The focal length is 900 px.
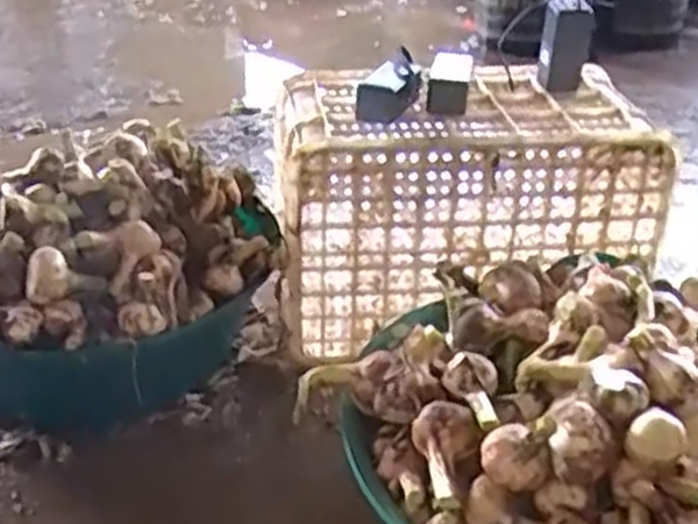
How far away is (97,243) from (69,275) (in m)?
0.07

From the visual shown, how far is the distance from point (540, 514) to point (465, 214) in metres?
0.51

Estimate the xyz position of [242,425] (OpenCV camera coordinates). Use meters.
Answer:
(-0.139, 0.213, 1.169)

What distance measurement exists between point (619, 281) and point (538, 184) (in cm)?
28.5

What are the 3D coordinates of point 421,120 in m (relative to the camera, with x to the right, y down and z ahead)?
(0.096, -0.187, 1.192)

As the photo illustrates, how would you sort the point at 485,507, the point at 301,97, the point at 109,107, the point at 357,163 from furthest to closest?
1. the point at 109,107
2. the point at 301,97
3. the point at 357,163
4. the point at 485,507

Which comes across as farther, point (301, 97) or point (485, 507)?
point (301, 97)

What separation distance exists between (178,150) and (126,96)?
1.26 meters

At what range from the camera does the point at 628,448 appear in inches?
29.46

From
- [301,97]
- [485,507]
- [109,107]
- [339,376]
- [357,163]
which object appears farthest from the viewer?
[109,107]

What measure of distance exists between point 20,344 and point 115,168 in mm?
254

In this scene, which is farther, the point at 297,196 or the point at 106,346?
the point at 297,196

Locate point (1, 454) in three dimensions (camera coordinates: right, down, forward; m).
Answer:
(-0.431, 0.239, 1.101)

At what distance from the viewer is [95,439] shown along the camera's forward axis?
45.84 inches

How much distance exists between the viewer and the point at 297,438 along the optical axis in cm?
111.8

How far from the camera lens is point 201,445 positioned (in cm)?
114.4

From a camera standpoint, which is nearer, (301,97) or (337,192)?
(337,192)

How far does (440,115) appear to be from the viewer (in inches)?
47.05

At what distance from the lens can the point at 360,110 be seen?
1176mm

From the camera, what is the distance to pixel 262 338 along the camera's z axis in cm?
131.1

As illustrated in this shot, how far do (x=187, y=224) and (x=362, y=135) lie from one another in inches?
10.04

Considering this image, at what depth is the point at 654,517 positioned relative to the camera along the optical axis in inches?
29.41

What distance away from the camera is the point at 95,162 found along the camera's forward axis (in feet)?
3.87
